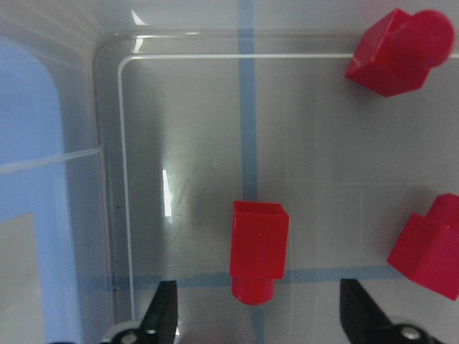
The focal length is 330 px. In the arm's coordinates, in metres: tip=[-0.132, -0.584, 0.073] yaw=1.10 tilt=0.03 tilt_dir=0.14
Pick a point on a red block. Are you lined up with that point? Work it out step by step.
Red block: pixel (260, 223)
Spot straight below the gripper: (252, 268)
Gap right in the picture ≈ 0.005 m
Gap up in the picture ≈ 0.025 m
Picture right, in the arm's axes = (cos(yaw), sin(yaw)) = (cos(1.10), sin(1.10)) = (0.454, 0.891)
Picture up, in the arm's axes = (-sin(yaw), cos(yaw)) = (-0.891, 0.454)
Move = gap right × picture right + gap up × picture up = 0.005 × (0.454, 0.891) + 0.025 × (-0.891, 0.454) = (-0.020, 0.016) m
New position = tip + move = (-0.132, -0.584) + (-0.020, 0.016) = (-0.152, -0.568) m
Distance to move = √((-0.020)² + 0.016²) = 0.026 m
Lined up (within 0.02 m)? 0.026 ≥ 0.02, so no
